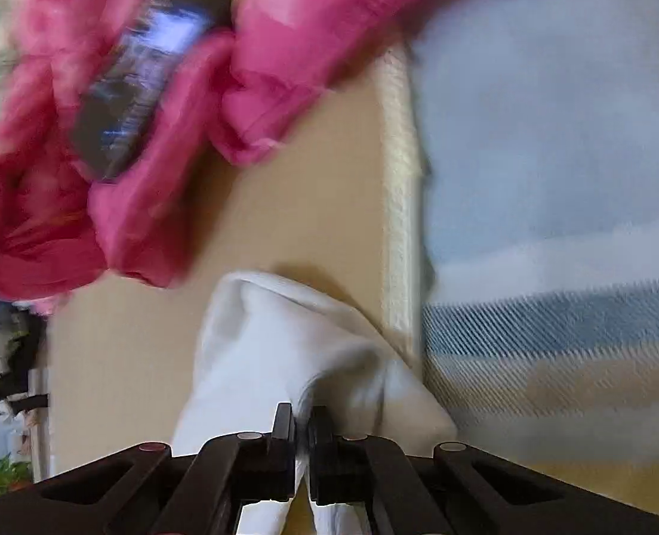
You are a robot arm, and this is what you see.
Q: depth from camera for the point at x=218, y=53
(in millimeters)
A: 203 millimeters.
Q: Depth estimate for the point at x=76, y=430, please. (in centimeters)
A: 76 centimeters.
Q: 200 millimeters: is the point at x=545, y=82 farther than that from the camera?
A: No.
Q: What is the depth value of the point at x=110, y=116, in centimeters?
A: 25 centimeters.
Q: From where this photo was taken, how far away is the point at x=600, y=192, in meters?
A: 0.11 meters.
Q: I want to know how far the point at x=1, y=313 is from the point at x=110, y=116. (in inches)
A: 89 inches.
